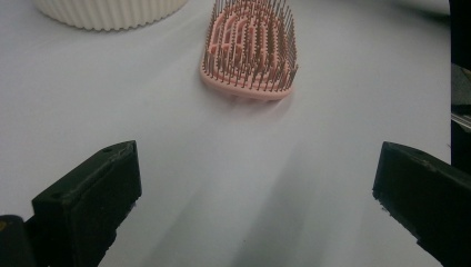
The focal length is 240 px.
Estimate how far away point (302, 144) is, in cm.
16.7
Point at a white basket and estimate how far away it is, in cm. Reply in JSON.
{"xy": [107, 15], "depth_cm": 18.3}
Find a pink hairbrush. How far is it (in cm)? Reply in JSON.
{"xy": [249, 66], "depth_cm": 18.3}
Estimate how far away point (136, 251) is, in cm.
11.6
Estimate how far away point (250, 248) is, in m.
0.124
